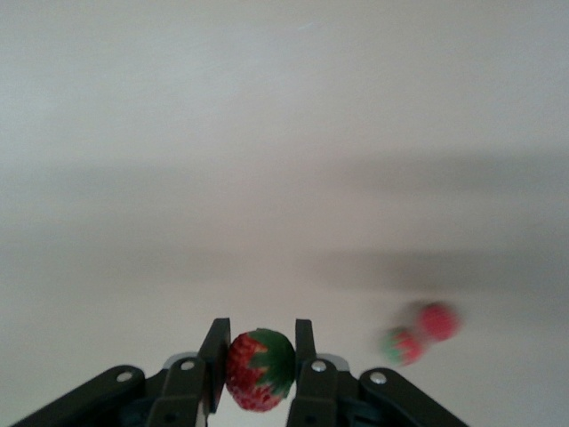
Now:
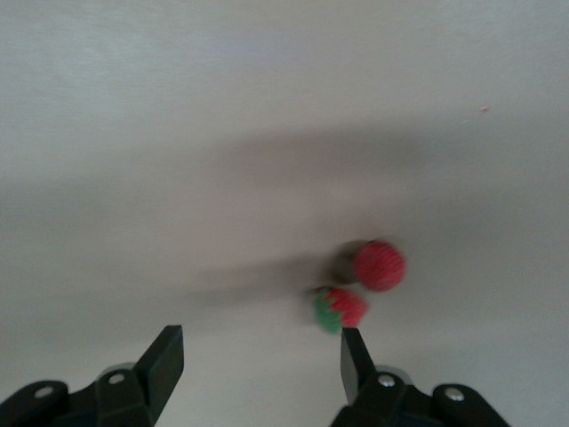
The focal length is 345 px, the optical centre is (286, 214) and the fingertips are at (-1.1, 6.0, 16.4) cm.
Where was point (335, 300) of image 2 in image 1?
[399, 341]
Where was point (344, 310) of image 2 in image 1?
[404, 349]
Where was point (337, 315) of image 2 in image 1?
[398, 352]
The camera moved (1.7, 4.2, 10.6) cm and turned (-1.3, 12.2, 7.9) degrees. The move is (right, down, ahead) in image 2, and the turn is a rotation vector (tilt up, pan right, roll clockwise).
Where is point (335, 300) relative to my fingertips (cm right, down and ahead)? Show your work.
Match in image 1: (399, 341)
Lens distortion: small, but the shift is too small to rely on once the turn is undone
Depth ≈ 21.9 cm
Right of the camera = (x - centre x) * depth / focal length = (335 - 286) * 21.9 / 345 = 3.1 cm
Down from the camera = (y - centre y) * depth / focal length = (300 - 214) * 21.9 / 345 = 5.5 cm
From the fingertips = (right, down, depth) - fingertips = (3.1, 5.5, 21.9) - (-1.1, 6.0, 16.4) = (4.2, -0.5, 5.5) cm
Between the fingers? no
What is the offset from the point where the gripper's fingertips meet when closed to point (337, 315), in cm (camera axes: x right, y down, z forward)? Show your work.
Match in image 1: (398, 352)
Lens distortion: small, but the shift is too small to rely on once the turn is undone
Depth ≈ 21.5 cm
Right of the camera = (x - centre x) * depth / focal length = (337 - 286) * 21.5 / 345 = 3.2 cm
Down from the camera = (y - centre y) * depth / focal length = (315 - 214) * 21.5 / 345 = 6.3 cm
From the fingertips = (right, down, depth) - fingertips = (3.2, 6.3, 21.5) - (-1.1, 6.0, 16.4) = (4.3, 0.3, 5.1) cm
Between the fingers? no
